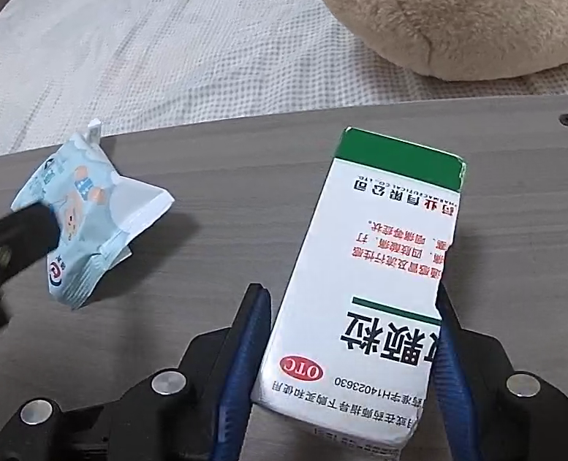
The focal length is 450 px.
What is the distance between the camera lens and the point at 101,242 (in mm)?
181

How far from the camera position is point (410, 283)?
0.336 ft

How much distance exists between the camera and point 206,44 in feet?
1.545

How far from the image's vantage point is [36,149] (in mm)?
279

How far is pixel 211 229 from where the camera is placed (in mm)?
193

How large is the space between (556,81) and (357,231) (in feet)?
1.028

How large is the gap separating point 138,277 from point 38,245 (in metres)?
0.060

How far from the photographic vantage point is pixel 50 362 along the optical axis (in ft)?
0.594

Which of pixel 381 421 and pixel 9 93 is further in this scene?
pixel 9 93

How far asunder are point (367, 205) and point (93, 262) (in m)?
0.124

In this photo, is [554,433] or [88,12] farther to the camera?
[88,12]

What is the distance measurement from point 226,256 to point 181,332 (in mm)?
36

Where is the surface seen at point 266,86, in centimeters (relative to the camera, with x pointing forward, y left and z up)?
(39.9, 1.8, 13.2)

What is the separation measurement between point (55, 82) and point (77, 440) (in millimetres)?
602

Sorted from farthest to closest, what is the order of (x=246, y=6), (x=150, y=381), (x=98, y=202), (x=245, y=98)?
1. (x=246, y=6)
2. (x=245, y=98)
3. (x=98, y=202)
4. (x=150, y=381)

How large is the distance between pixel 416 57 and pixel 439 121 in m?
0.125

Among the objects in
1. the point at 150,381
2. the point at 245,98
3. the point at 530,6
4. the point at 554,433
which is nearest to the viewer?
the point at 554,433

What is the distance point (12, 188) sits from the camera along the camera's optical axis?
26.5 centimetres

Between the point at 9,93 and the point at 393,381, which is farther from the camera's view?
the point at 9,93

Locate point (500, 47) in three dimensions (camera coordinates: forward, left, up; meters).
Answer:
(0.257, -0.142, 0.122)

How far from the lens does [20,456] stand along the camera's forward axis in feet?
0.194

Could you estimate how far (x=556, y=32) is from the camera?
0.824ft

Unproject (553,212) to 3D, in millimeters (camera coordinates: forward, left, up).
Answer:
(147, -101, 6)
